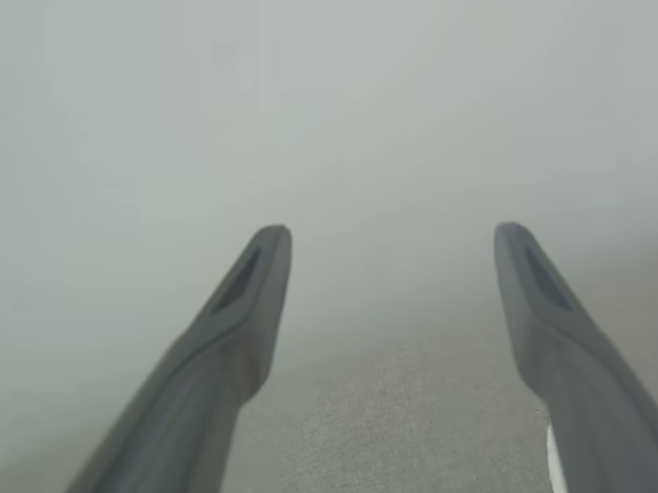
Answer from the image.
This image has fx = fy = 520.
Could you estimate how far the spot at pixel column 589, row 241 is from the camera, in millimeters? Maybe 643 mm.
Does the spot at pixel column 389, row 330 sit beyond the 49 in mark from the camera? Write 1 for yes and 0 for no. 0
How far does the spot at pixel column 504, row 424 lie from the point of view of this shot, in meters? It's 0.333 m away.
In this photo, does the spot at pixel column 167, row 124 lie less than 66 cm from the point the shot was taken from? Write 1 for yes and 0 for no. 1
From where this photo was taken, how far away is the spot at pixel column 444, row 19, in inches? The depth is 20.1 in.
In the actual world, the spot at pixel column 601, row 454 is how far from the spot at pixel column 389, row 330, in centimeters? Just about 60.1 cm.
